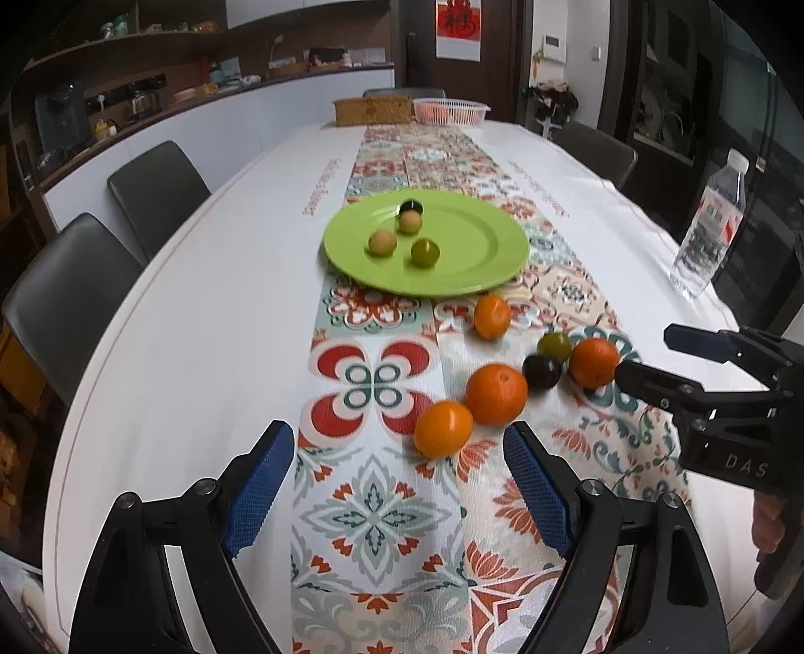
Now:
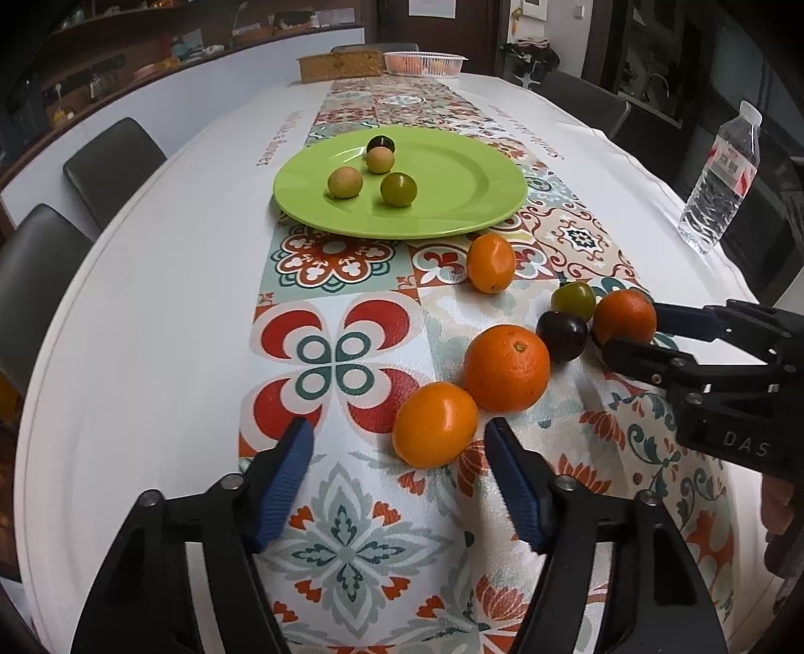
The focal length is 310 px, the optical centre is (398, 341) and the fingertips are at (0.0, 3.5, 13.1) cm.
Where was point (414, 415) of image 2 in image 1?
[429, 422]
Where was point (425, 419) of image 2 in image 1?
[436, 423]
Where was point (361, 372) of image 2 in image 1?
[393, 392]
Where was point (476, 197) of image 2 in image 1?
[487, 259]
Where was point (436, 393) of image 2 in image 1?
[445, 406]
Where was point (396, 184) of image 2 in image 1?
[423, 249]
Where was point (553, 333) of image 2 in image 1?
[534, 370]
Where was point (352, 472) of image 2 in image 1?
[382, 461]
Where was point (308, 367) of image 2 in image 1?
[354, 386]
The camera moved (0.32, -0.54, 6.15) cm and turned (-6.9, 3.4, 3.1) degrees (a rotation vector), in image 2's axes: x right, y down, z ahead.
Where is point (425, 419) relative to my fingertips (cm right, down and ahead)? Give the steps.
Match in image 1: (436, 423)
Lens distortion: small
Without the rotation = (436, 423) rotated by (6.9, -3.4, -3.1) degrees = (420, 382)
Shift in y = 382 - 419 = -37 px
Pixels from centre = 382 - 341 = 41 px
Depth = (focal length * move down - pixels from centre * move ahead) / shift = (310 * (-0.54) - 41 * 6.15) / (-37) = (-167.4 - 252.15) / (-37) = -419.55 / (-37) = 11.3 cm
Right of the camera = (x - centre x) * depth / focal length = (425 - 398) * 11.3 / 310 = 1.0 cm
Down from the camera = (y - centre y) * depth / focal length = (419 - 341) * 11.3 / 310 = 2.8 cm
Offset = (right, down, depth) - fingertips = (1.0, 2.8, 11.3) - (0.0, 3.5, 13.1) = (1.0, -0.7, -1.8) cm
Between the fingers? maybe
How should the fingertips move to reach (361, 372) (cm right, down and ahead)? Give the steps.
Match in image 1: (393, 392)
Lens distortion: small
Without the rotation = (393, 392) rotated by (6.9, -3.4, -3.1) degrees = (376, 355)
Shift in y = 355 - 372 = -17 px
Pixels from centre = 355 - 341 = 14 px
Depth = (focal length * move down - pixels from centre * move ahead) / shift = (310 * (-0.54) - 14 * 6.15) / (-17) = (-167.4 - 86.1) / (-17) = -253.5 / (-17) = 14.9 cm
Right of the camera = (x - centre x) * depth / focal length = (361 - 398) * 14.9 / 310 = -1.8 cm
Down from the camera = (y - centre y) * depth / focal length = (372 - 341) * 14.9 / 310 = 1.5 cm
Offset = (right, down, depth) - fingertips = (-1.8, 1.5, 14.9) - (0.0, 3.5, 13.1) = (-1.8, -2.0, 1.8) cm
Between the fingers? no
